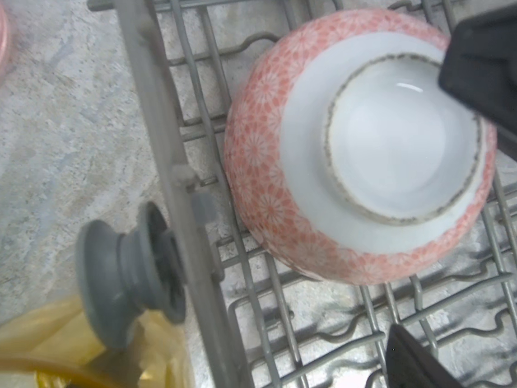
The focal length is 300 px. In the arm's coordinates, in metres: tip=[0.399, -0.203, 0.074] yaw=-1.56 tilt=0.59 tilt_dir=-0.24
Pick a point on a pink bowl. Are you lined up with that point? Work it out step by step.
Pink bowl: at (354, 151)
Going straight down, the gripper lands at: (241, 290)
Offset right in the image ~ 0.027 m
Offset up in the image ~ 0.055 m
Image right, in the arm's axes = (cos(yaw), sin(yaw)) = (cos(-1.56), sin(-1.56)) = (0.011, -1.000)
Image up, in the arm's axes = (-sin(yaw), cos(yaw)) = (1.000, 0.011)
Move = offset right * image right + offset up * image up = 0.027 * (0.011, -1.000) + 0.055 * (1.000, 0.011) = (0.055, -0.026) m
Goal = tip + move = (0.399, -0.203) + (0.055, -0.026) = (0.454, -0.229) m
Length of the move = sqrt(0.055**2 + (-0.026)**2) = 0.061 m
Lined up (within 0.02 m)? 0.061 >= 0.02, so no
